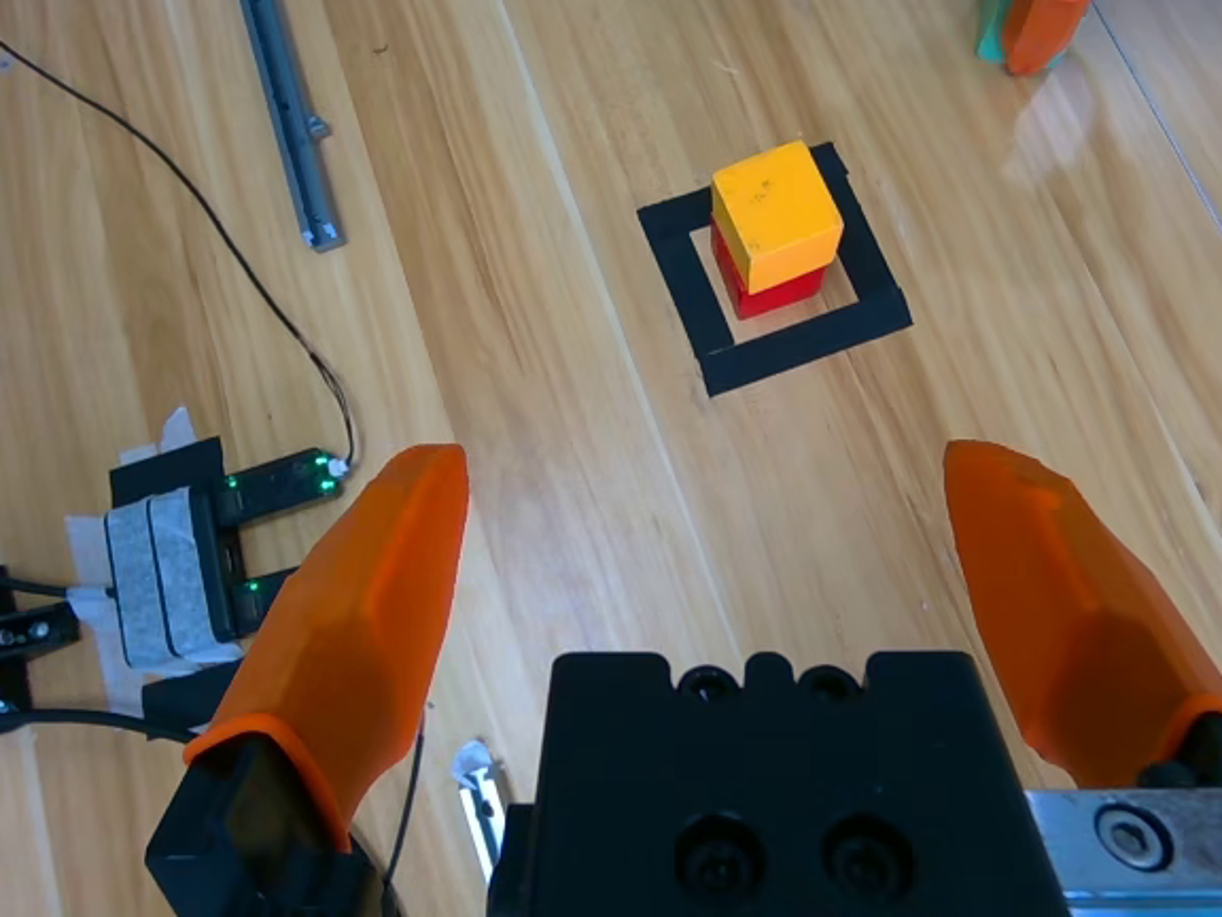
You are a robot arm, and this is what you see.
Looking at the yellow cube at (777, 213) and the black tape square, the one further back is the black tape square.
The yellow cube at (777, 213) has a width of 4.3 centimetres.
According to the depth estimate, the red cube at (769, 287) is 35.5 centimetres from the camera.
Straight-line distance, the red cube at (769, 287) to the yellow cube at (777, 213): 4.1 centimetres.
